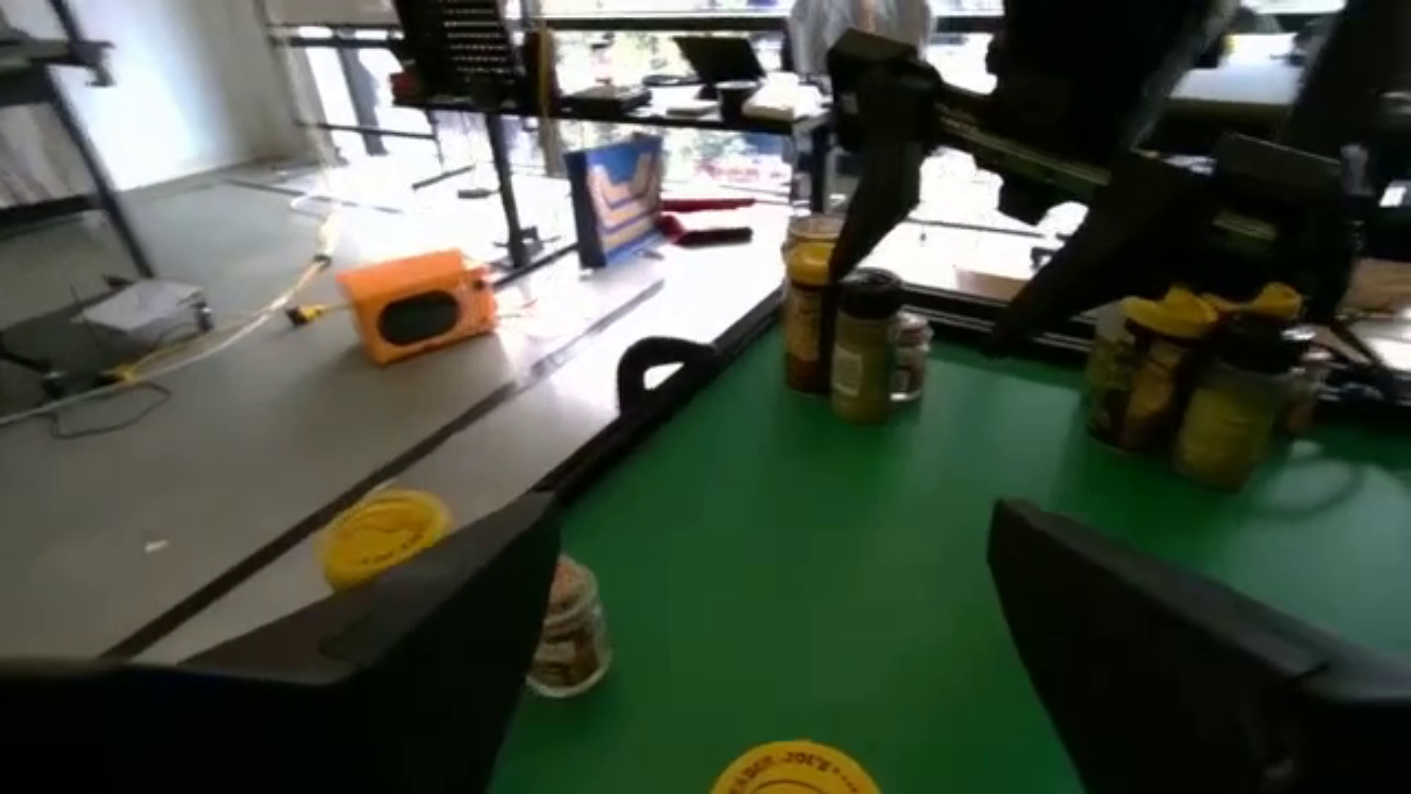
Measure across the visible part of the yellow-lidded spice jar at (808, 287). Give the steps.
Actual size ~ 14.1 cm
Edge pixels: (800, 390), (814, 214)
Size in pixels = sqrt((814 - 800)**2 + (390 - 214)**2) = 177 px
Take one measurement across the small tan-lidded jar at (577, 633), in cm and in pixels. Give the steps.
Actual size ~ 6.0 cm
Edge pixels: (561, 697), (593, 576)
Size in pixels = sqrt((593 - 561)**2 + (697 - 576)**2) = 125 px
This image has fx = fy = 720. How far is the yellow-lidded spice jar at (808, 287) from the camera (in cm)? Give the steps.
Depth = focal length * actual size / size in pixels = 720 * 14.1 / 177 = 57.4 cm
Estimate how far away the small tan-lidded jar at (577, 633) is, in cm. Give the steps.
Depth = focal length * actual size / size in pixels = 720 * 6.0 / 125 = 34.6 cm
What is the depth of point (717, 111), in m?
1.881
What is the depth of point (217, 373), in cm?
228.6
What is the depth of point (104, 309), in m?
2.429
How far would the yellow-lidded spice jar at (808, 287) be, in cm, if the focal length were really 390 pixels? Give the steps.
Depth = focal length * actual size / size in pixels = 390 * 14.1 / 177 = 31.1 cm
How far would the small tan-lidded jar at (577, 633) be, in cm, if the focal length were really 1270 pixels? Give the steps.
Depth = focal length * actual size / size in pixels = 1270 * 6.0 / 125 = 61.0 cm
